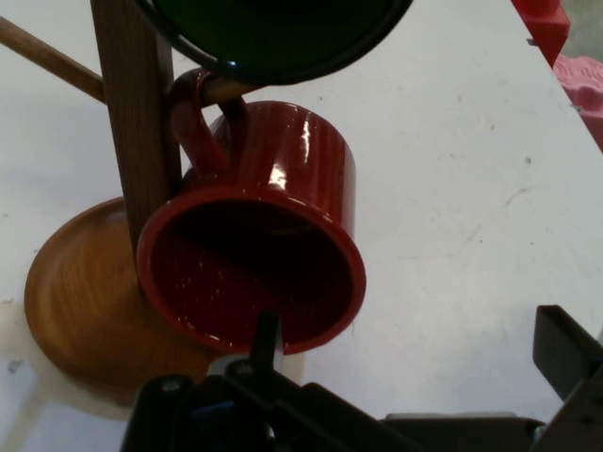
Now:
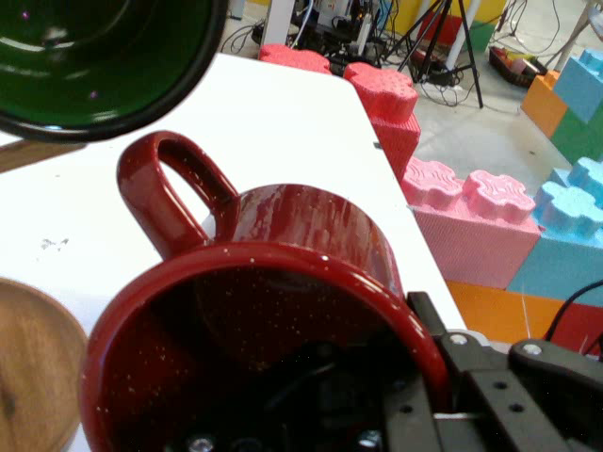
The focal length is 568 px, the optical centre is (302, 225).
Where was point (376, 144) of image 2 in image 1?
[530, 40]
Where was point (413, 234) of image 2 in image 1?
[580, 133]
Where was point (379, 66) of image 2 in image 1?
out of view
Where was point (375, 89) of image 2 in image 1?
out of view
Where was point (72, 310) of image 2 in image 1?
hidden
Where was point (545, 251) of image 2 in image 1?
out of view
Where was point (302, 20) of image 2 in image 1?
out of view
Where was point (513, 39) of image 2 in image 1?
out of view
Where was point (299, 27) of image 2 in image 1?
out of view
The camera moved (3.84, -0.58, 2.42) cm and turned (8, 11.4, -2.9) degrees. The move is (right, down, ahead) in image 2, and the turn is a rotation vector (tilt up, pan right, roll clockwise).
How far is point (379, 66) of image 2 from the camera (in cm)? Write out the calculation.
Match in image 1: out of view, so can't triangulate
Estimated depth ~ 233.7 cm
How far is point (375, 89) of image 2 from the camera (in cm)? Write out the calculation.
Match in image 1: out of view, so can't triangulate
Estimated depth ~ 91.4 cm
